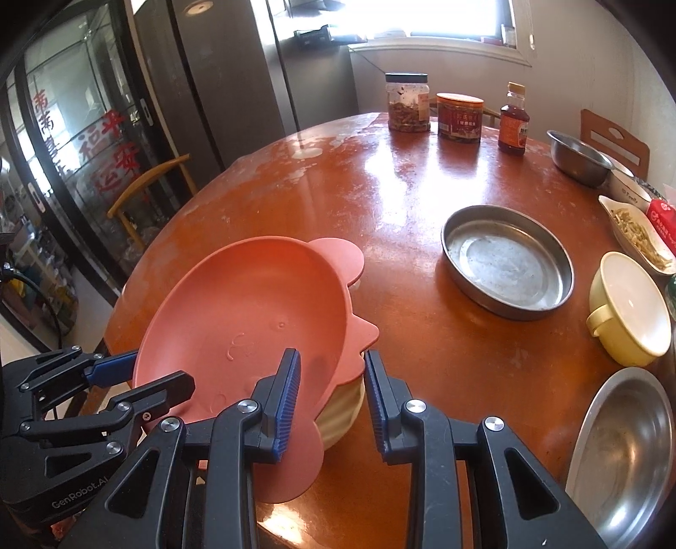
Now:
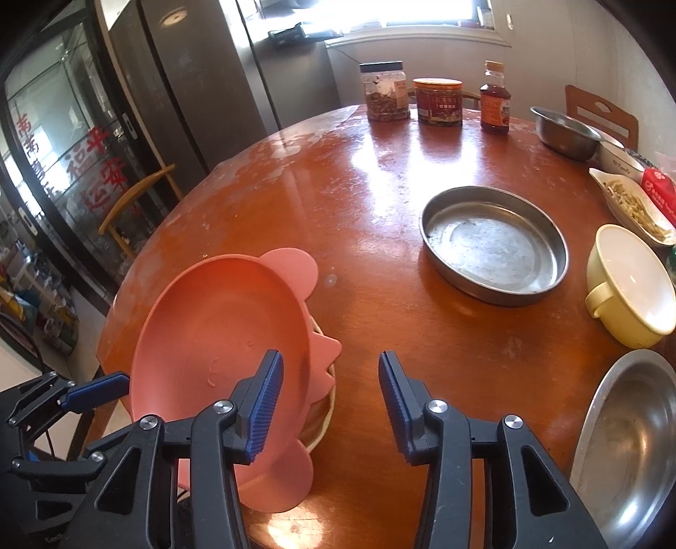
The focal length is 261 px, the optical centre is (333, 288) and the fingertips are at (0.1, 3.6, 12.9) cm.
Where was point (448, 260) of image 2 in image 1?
[465, 273]
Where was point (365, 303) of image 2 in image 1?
[385, 308]
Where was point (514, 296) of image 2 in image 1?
[523, 311]
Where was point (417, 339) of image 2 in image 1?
[433, 344]
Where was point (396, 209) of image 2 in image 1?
[416, 221]
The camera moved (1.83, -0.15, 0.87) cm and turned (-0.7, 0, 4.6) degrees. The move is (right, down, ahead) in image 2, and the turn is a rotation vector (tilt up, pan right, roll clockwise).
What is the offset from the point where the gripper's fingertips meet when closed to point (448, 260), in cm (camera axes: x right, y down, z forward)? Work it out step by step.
In image 1: (465, 273)
Lens distortion: too large to triangulate
Depth by eye ≈ 20.0 cm
Right of the camera ≈ 9.5 cm
Down from the camera ≈ -2.3 cm
From the fingertips = (right, down, depth) − fingertips = (9.5, -2.3, 20.0) − (0.1, 3.6, 12.9) = (9.4, -5.9, 7.1) cm
If I closed now, would that point be between the fingertips? no
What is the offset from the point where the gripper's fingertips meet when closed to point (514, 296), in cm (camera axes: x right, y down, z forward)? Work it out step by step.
In image 1: (523, 311)
Lens distortion: too large to triangulate
Depth by eye ≈ 14.5 cm
Right of the camera ≈ 12.2 cm
Down from the camera ≈ 0.5 cm
From the fingertips = (right, down, depth) − fingertips = (12.2, 0.5, 14.5) − (0.1, 3.6, 12.9) = (12.1, -3.1, 1.6) cm
If I closed now, would that point be between the fingertips? no
